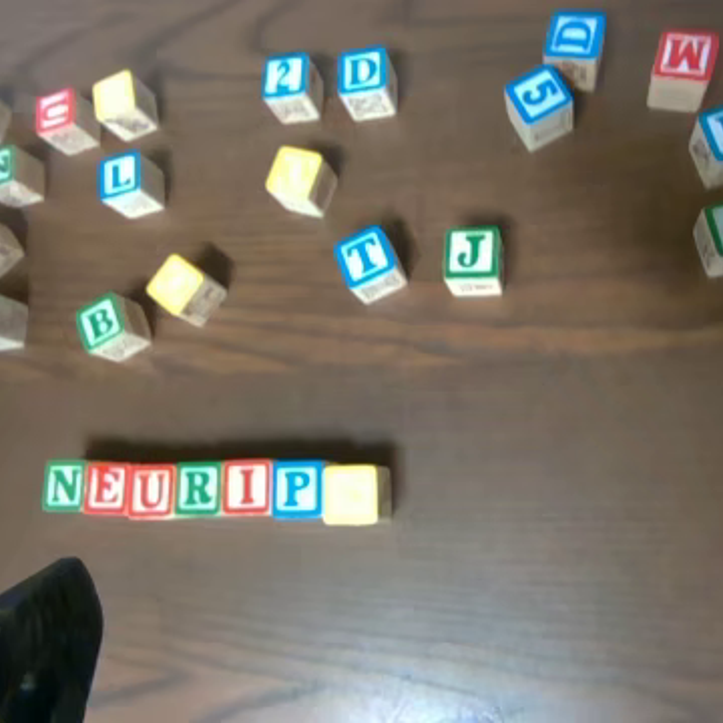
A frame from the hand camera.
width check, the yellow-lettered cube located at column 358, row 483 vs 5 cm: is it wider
Nope.
